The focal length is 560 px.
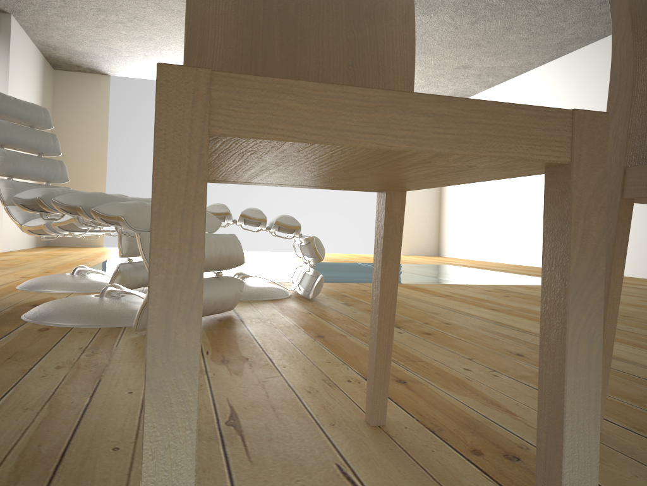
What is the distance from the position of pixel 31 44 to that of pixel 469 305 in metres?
6.24

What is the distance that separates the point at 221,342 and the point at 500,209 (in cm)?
660

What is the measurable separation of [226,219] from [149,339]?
215 centimetres

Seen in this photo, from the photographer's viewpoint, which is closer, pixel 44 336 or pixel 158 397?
pixel 158 397

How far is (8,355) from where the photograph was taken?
133cm

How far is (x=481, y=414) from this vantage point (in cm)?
101

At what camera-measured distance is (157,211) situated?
41cm

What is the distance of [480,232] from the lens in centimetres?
805

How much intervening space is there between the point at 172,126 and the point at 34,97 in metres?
7.38

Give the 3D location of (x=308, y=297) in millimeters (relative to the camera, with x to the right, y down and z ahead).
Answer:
(-71, 324, 2563)

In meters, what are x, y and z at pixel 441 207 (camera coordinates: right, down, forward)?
(1.95, -0.30, 9.24)

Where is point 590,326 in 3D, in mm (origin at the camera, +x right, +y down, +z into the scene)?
(245, 92, 513)

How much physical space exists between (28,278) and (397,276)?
9.44 feet

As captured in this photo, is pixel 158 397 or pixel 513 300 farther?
pixel 513 300

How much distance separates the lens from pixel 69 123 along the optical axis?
784cm

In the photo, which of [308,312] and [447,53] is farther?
[447,53]

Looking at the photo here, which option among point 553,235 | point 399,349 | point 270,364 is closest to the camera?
point 553,235

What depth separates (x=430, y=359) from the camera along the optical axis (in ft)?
4.75

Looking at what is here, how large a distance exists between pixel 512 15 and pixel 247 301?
425cm

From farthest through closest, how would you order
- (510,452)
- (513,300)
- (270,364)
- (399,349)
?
(513,300) > (399,349) > (270,364) > (510,452)

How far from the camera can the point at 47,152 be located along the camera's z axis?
3.06 m

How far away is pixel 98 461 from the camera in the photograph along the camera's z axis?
752 millimetres

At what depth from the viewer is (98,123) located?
7942mm
